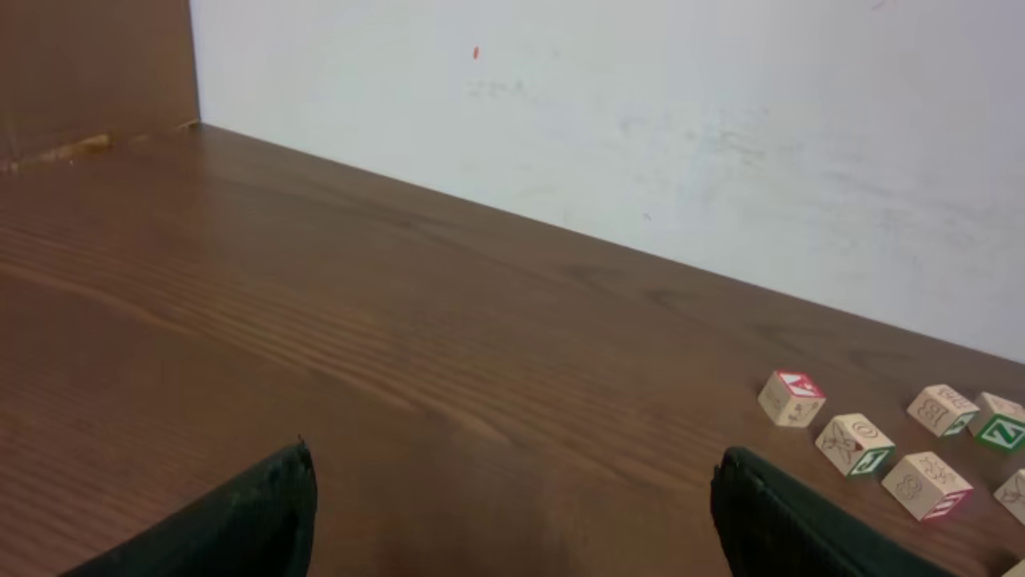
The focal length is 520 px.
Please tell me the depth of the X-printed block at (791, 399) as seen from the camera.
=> 383 millimetres.
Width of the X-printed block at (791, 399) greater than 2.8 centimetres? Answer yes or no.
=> Yes.
